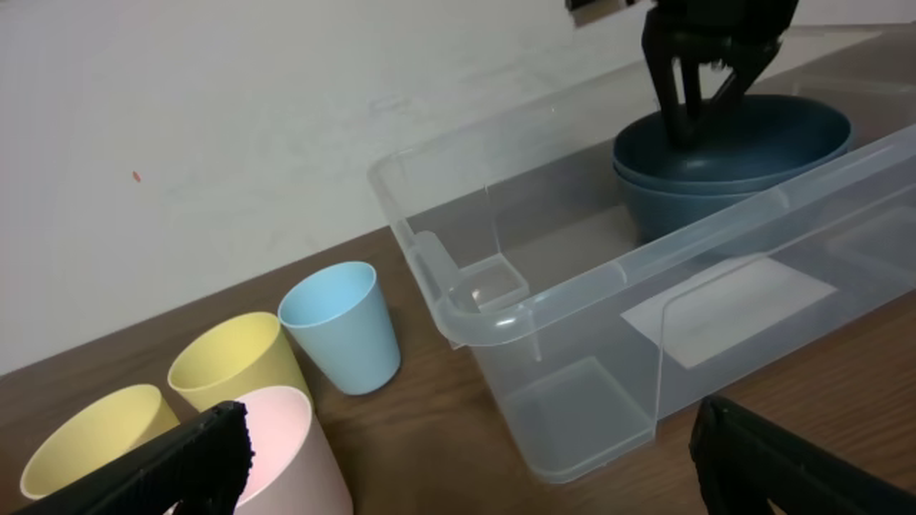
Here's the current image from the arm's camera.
- Determine if the grey bowl seen at [702, 170] is positioned left of the end effector. Format: JSON
- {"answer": false}
- If the end effector wanted to touch the pink cup seen at [296, 485], how should it shift along each of its own axes, in centimetres? Format: JSON Count right and up and forward as positive.
- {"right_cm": -7.7, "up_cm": -12.0, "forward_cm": 7.8}
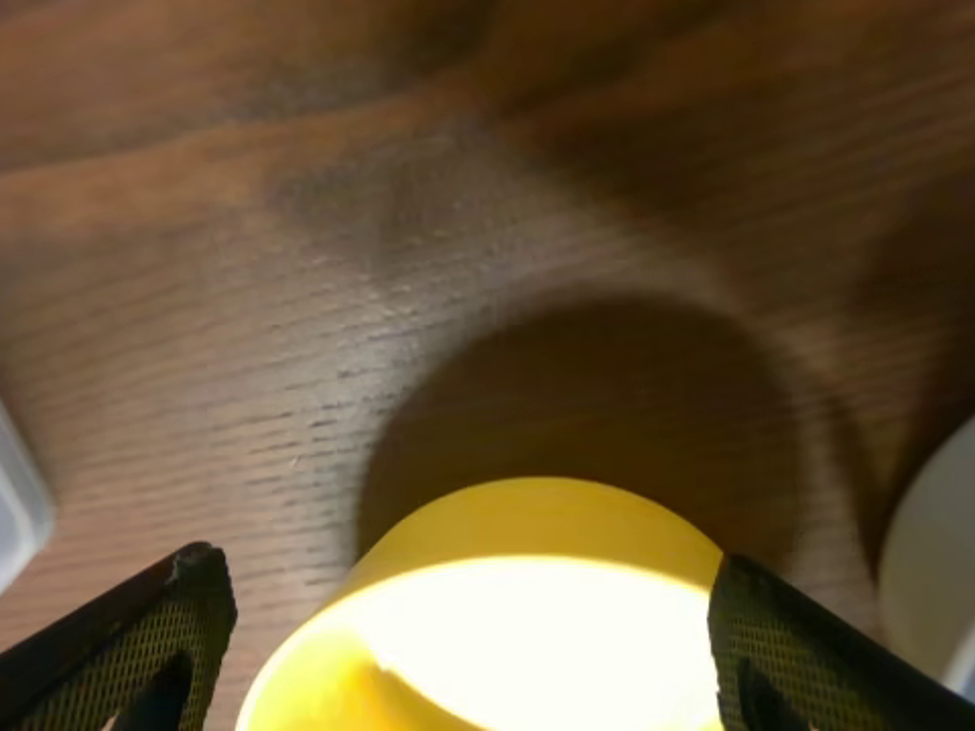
- Determine if the yellow cup is positioned left of the end effector. Format: JSON
- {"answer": false}
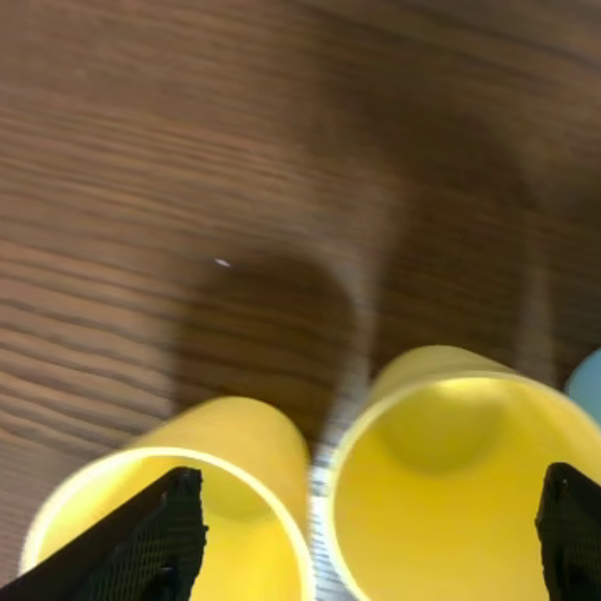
- Determine if the yellow cup seen at [231, 439] is positioned left of the end effector. Format: JSON
- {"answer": true}
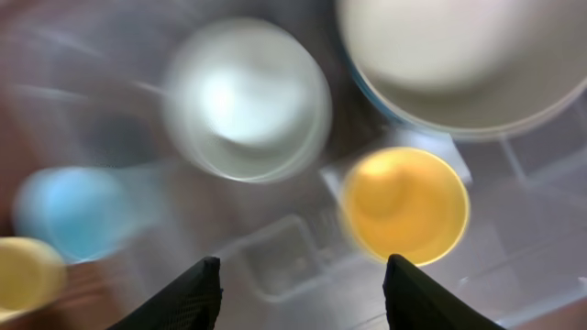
- Determine if the yellow cup seen at [31, 264] is positioned left of the end effector. Format: JSON
- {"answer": true}
